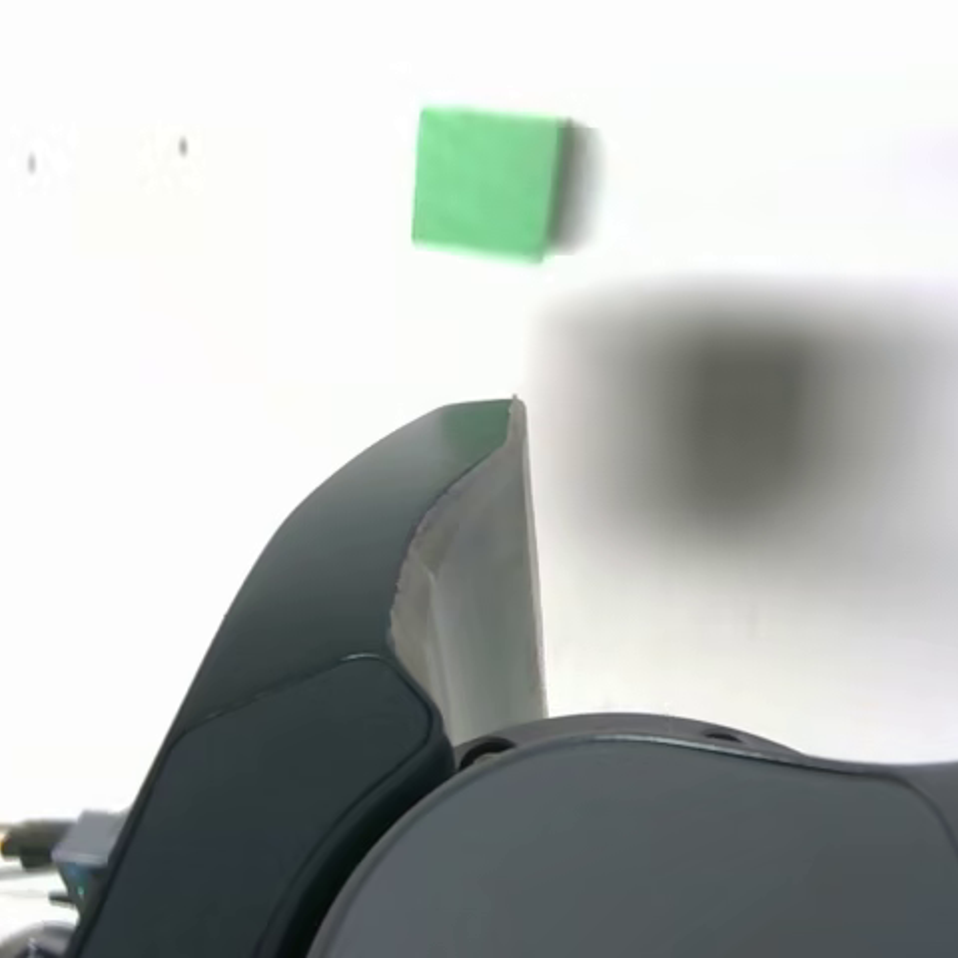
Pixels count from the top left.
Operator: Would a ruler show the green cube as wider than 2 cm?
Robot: yes
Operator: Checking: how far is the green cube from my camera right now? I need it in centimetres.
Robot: 22.0 cm
